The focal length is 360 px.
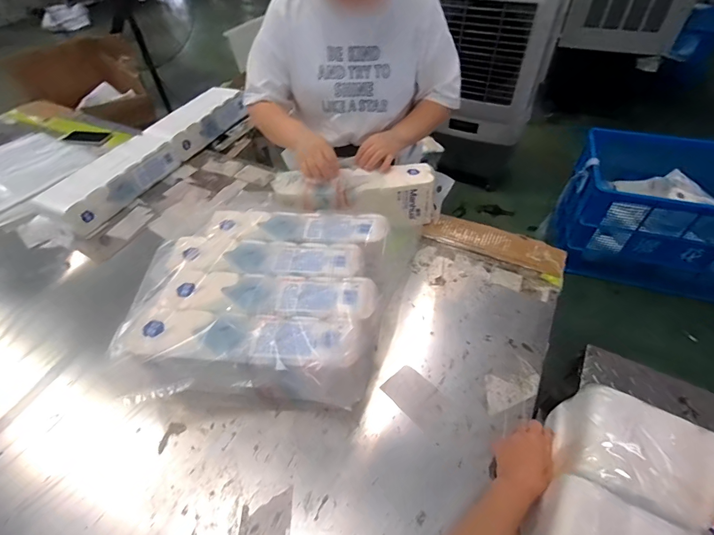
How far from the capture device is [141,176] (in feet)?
3.523

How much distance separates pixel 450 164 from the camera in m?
2.474

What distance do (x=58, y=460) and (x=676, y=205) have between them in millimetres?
1924

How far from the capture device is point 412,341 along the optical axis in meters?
0.726

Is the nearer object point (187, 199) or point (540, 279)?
point (540, 279)

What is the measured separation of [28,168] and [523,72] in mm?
2079

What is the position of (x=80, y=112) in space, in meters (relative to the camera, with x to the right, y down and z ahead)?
(-1.100, -0.615, 1.449)

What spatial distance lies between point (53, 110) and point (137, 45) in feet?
3.406

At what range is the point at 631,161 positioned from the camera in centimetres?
178.0

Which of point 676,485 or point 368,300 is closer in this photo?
point 676,485

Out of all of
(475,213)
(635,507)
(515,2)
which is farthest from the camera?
(475,213)

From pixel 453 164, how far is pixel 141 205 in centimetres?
197.4

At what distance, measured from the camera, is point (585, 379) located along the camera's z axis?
93.7cm

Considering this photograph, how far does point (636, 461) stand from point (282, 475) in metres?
0.476

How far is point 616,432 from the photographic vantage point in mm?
445

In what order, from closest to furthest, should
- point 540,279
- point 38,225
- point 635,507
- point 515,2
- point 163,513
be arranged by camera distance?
1. point 635,507
2. point 163,513
3. point 540,279
4. point 38,225
5. point 515,2

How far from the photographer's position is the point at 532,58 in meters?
1.783

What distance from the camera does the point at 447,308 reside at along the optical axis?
0.777 meters

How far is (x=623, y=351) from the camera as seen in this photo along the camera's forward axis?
4.629 ft

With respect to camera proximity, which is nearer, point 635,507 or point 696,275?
point 635,507

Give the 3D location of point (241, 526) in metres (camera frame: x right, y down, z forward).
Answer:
(-0.166, 0.372, 0.524)

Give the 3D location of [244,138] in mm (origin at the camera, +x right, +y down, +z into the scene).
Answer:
(-410, -472, 1334)

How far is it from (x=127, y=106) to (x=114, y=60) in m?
0.262
